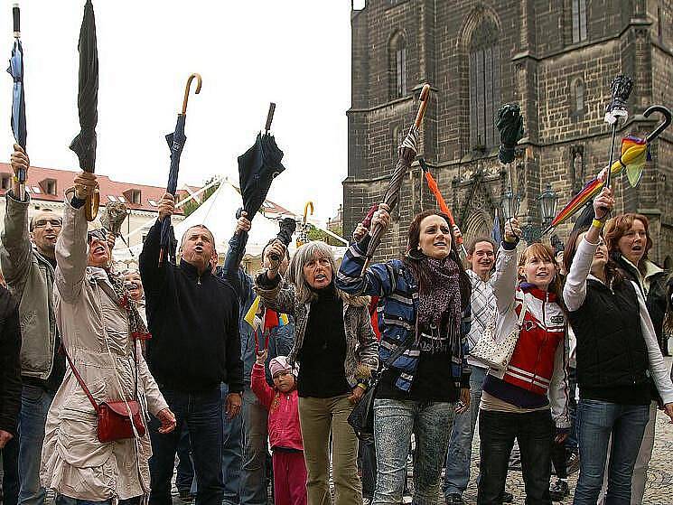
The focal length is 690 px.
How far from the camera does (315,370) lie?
4.34 m

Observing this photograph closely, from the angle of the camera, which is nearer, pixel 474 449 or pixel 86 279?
pixel 86 279

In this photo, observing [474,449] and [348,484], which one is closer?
[348,484]

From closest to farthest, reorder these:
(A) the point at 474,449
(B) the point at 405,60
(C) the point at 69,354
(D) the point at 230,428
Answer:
(C) the point at 69,354, (D) the point at 230,428, (A) the point at 474,449, (B) the point at 405,60

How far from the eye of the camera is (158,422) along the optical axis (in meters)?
4.78

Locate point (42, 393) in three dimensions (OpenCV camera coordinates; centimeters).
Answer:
(-191, 92, 449)

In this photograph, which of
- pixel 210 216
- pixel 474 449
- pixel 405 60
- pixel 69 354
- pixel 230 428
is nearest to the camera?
pixel 69 354

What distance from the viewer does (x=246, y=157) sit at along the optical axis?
15.4 feet

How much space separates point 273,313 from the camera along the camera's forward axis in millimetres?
5875

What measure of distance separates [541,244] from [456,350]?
1.12 m

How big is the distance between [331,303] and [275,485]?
166cm

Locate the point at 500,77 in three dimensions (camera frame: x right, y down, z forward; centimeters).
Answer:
(697, -747, 2945)

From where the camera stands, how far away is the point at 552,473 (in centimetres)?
670

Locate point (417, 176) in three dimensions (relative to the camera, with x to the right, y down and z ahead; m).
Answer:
(3.58, -3.34, 30.38)

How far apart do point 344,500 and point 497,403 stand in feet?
3.61

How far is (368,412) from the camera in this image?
3.91 meters

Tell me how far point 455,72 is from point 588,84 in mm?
6558

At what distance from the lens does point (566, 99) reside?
26.4 meters

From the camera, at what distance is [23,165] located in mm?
3777

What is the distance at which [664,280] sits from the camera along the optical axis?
4754 mm

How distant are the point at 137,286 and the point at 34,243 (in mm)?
1078

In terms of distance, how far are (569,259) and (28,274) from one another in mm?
3501

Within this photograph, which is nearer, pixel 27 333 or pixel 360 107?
pixel 27 333
